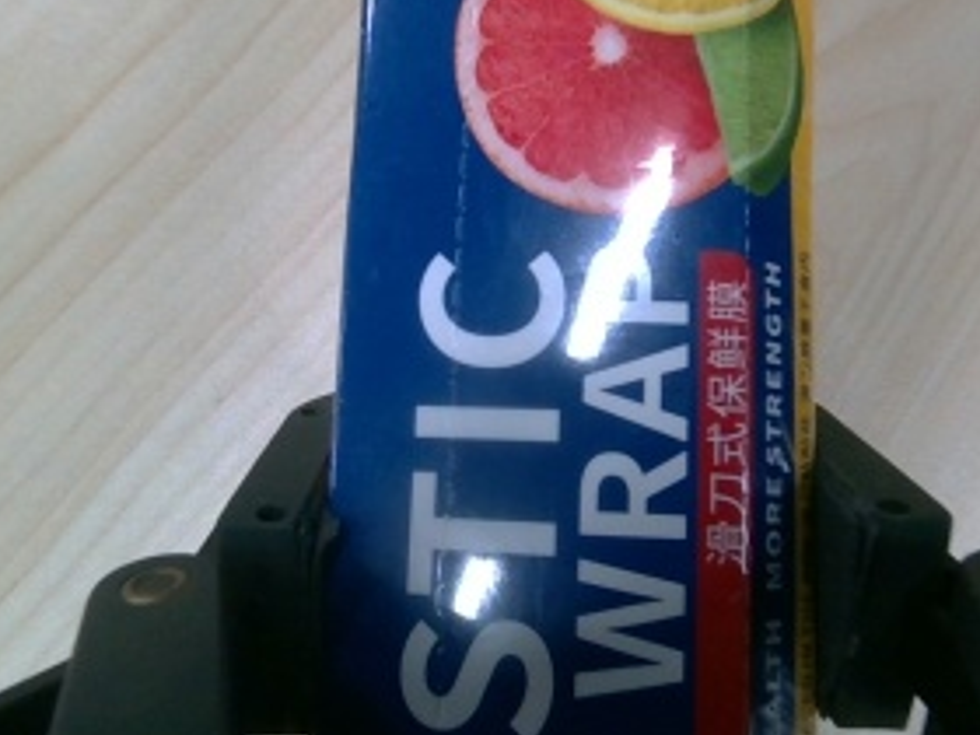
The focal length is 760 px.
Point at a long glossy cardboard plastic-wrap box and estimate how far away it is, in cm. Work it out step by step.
Position in the image: (565, 621)
Edges: (341, 395), (806, 395)
Size in the image = 806 - 341 = 465 px
Real size ≈ 4.7 cm
Depth = focal length * real size / size in the image = 760 * 4.7 / 465 = 7.7 cm
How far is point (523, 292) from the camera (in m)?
0.076
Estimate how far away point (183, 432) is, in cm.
14.6
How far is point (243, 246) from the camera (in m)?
0.149
